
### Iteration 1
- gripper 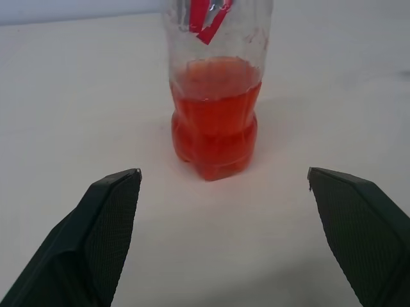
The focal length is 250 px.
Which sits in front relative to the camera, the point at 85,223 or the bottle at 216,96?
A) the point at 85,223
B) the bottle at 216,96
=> A

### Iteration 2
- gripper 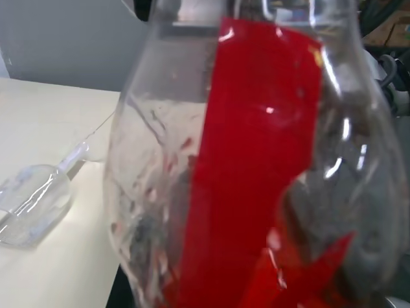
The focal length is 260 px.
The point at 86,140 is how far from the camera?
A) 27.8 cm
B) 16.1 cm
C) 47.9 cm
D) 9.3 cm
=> C
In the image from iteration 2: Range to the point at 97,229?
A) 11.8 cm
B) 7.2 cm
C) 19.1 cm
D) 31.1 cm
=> D

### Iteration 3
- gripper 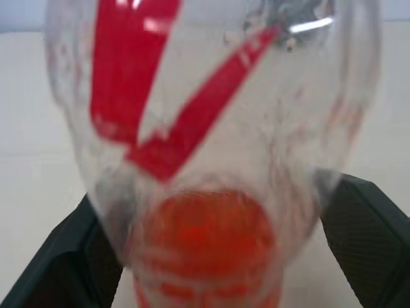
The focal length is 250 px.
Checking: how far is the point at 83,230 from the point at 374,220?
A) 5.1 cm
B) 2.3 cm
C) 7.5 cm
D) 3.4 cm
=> C
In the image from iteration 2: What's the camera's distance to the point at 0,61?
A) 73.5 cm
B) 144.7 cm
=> A
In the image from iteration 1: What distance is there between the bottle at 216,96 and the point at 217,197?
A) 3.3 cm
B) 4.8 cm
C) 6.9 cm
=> C
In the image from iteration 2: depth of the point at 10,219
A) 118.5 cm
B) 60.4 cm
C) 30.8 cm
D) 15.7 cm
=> C
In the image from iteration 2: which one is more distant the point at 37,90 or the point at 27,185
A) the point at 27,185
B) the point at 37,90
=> B
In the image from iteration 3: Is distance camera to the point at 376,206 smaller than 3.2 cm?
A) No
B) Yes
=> A
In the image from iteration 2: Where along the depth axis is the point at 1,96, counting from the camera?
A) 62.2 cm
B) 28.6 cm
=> A
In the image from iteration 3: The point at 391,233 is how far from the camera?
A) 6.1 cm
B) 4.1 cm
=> A
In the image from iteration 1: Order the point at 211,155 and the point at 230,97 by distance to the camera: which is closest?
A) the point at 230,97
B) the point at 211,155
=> A
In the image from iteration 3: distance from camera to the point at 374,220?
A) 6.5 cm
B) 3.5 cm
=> A
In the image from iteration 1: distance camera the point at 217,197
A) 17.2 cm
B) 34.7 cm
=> A
